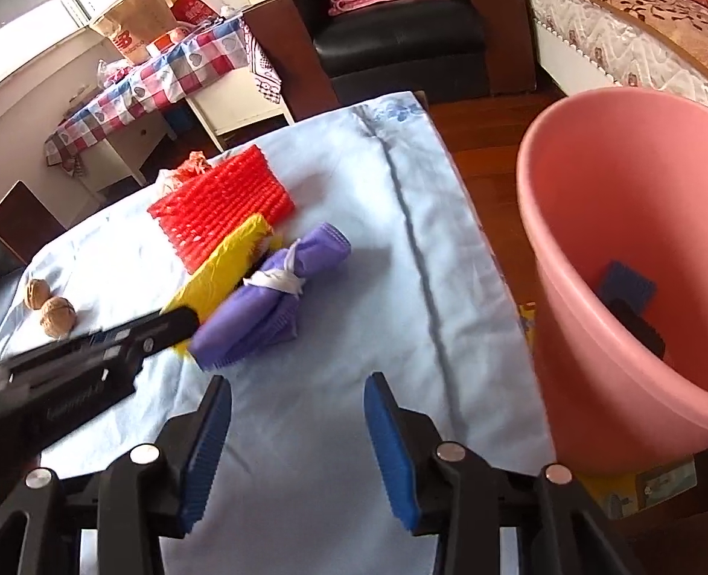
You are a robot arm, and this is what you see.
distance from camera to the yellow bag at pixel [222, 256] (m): 0.199
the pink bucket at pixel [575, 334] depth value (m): 0.139
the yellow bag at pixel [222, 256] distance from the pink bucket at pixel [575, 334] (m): 0.184
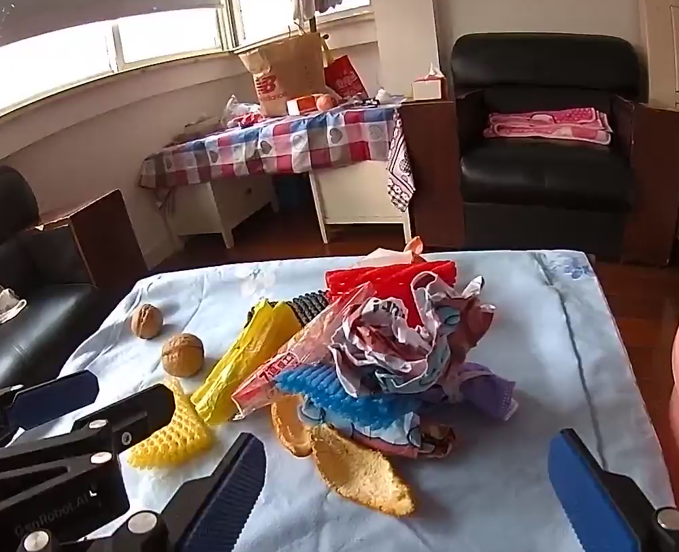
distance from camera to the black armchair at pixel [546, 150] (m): 1.183
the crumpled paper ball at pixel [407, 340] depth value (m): 0.175
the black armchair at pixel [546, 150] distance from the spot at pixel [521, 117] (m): 0.296
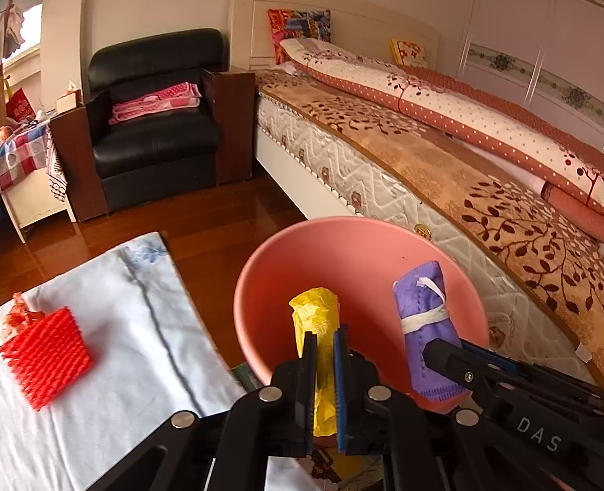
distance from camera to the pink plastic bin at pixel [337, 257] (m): 0.328
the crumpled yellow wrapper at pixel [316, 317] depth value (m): 0.121
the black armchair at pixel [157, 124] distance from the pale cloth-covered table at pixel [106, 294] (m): 1.068
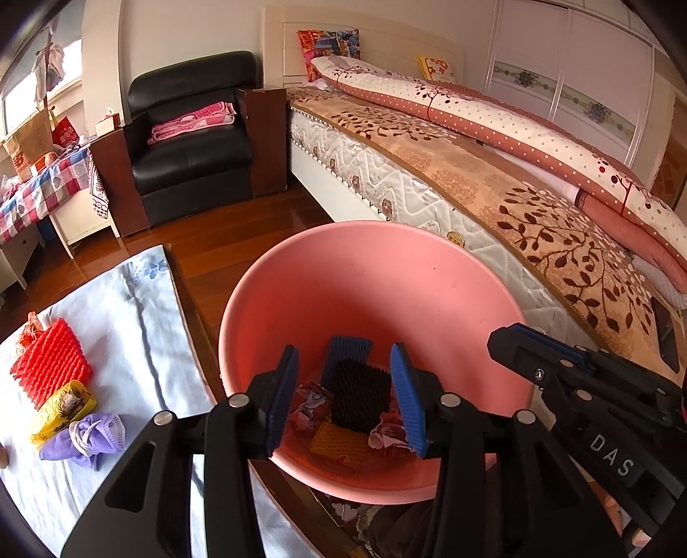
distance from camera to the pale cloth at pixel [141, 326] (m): 0.171
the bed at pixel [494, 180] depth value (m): 0.425
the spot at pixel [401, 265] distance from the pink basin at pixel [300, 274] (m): 0.102
